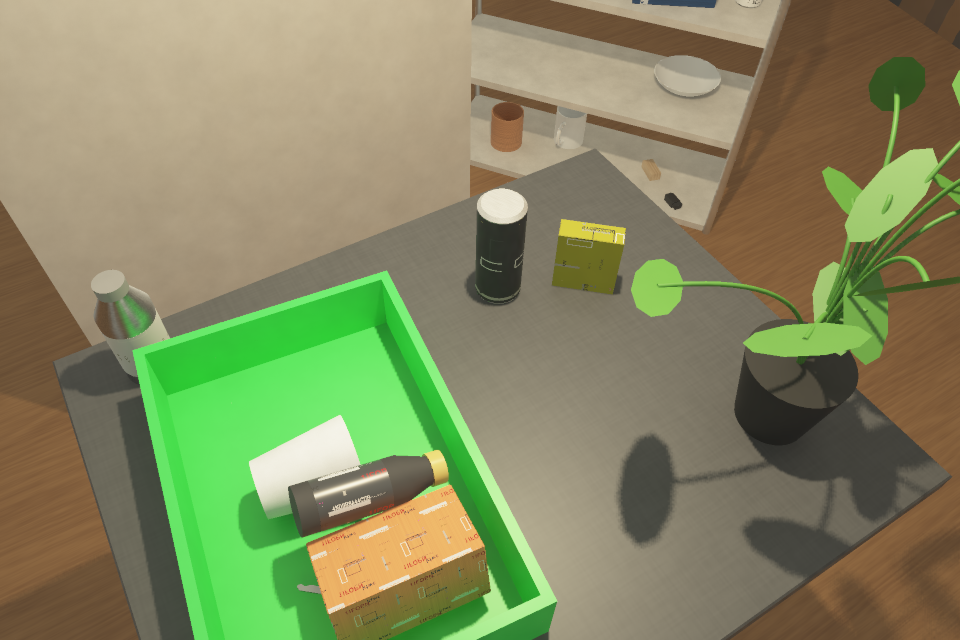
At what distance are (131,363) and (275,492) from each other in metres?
0.232

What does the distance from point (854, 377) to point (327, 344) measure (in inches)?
20.87

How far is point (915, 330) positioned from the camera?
1.732m

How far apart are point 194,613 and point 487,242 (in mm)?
439

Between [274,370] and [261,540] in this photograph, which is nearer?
[261,540]

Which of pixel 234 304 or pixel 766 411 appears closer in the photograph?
pixel 766 411

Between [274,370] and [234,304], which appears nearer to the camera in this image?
[274,370]

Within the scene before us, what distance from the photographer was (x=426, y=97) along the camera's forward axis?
4.269ft

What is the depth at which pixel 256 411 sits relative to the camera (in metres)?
0.774

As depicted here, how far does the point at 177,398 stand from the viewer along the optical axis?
2.567ft

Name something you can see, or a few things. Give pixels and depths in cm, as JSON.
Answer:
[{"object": "box", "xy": [400, 567], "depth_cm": 59.4}, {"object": "can", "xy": [500, 245], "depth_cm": 79.6}]

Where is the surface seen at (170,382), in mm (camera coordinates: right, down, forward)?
(-315, 64, 772)

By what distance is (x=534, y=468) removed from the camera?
2.436ft

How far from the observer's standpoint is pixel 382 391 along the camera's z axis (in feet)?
2.599

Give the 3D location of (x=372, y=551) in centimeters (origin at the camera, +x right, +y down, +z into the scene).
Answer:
(-8.6, 18.6, 60.9)

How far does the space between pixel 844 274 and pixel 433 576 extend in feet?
1.379

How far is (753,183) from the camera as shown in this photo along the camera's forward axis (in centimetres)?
204.3

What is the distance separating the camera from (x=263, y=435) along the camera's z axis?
2.483 feet
